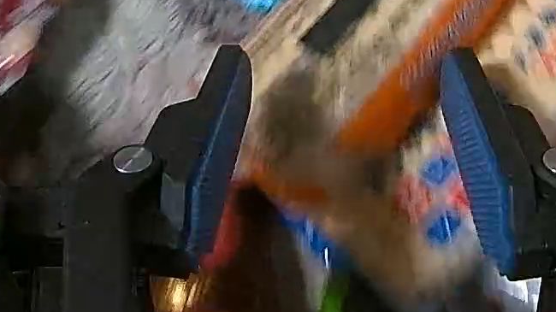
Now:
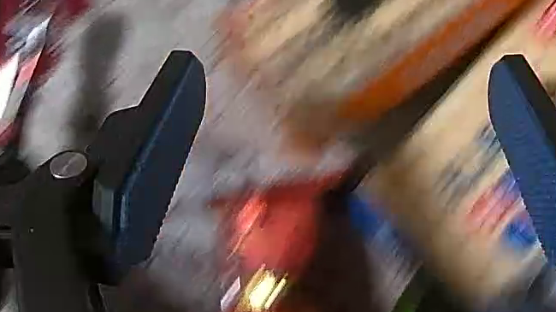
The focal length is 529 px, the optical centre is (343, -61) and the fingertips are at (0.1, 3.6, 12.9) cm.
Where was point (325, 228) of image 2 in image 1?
[246, 226]
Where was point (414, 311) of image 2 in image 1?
out of view
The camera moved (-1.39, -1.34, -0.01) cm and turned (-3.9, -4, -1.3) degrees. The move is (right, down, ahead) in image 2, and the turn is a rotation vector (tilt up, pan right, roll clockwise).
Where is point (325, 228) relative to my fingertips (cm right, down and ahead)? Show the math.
In image 1: (246, 226)
Lens distortion: large, but it mostly cancels out here
With the camera's turn undone = (246, 226) rotated by (3.9, 4, 1.3) degrees = (281, 177)
Shift in y = 177 - 228 = -51 px
Pixels from centre = 177 - (-61) = 238 px
Depth = (focal length × move down - pixels from centre × move ahead) / shift = (529 × (-1.34) - 238 × (-0.01)) / (-51) = (-708.86 - (-2.38)) / (-51) = -706.48 / (-51) = 13.9 cm
Right of the camera ≈ -0.5 cm
Down from the camera ≈ 8.5 cm
Offset = (right, down, depth) - fingertips = (-0.5, 8.5, 13.9) - (0.1, 3.6, 12.9) = (-0.6, 4.9, 1.0) cm
Would closing now pinch that exact spot? no
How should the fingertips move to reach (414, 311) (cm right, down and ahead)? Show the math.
In image 1: out of view, so can't triangulate
Depth ≈ 11.4 cm
Right of the camera ≈ 1.9 cm
Down from the camera ≈ 9.9 cm
Offset = (right, down, depth) - fingertips = (1.9, 9.9, 11.4) - (0.1, 3.6, 12.9) = (1.8, 6.3, -1.5) cm
Would closing now pinch that exact spot? no
